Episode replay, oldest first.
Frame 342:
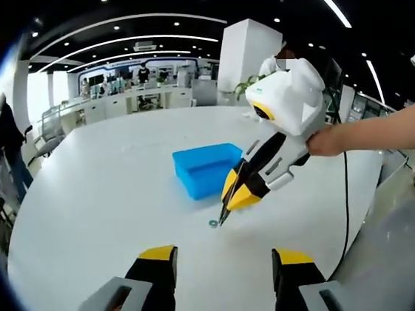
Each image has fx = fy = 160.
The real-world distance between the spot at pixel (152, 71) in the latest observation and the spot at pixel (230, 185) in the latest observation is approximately 4989 millimeters.
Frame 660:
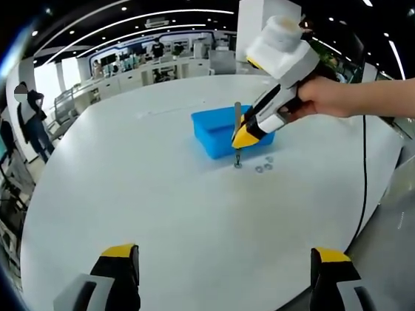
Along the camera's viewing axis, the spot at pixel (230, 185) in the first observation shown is 215 millimeters out.
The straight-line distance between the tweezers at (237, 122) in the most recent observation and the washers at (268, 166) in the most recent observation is 111 millimeters.
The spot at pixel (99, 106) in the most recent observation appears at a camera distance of 764 millimeters.
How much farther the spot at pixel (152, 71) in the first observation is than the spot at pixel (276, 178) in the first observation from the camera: 3906 millimeters.
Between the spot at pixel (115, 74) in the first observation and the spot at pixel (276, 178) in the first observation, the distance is 5070 millimeters.
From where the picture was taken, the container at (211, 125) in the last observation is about 385 millimeters away.
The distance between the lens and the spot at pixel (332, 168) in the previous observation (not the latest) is 461 millimeters.
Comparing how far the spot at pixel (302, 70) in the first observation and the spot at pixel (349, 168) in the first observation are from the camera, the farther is the spot at pixel (349, 168) in the first observation.
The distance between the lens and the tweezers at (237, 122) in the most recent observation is 252 millimeters.
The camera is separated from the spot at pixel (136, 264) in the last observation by 80 millimeters.
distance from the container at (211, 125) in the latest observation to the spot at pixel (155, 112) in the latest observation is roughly 266 millimeters
